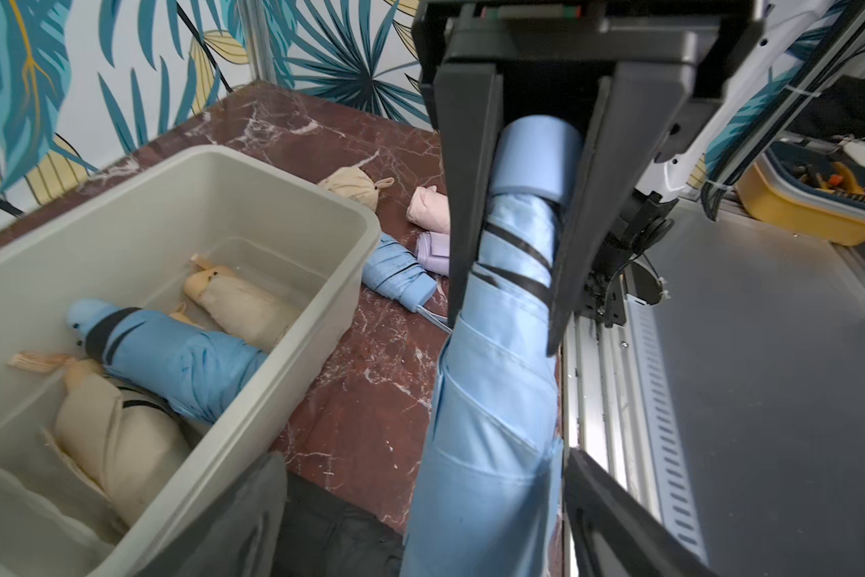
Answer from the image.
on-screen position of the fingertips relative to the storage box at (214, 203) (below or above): Below.
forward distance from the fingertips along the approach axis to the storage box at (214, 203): 30.2 cm.
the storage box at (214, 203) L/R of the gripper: Left.
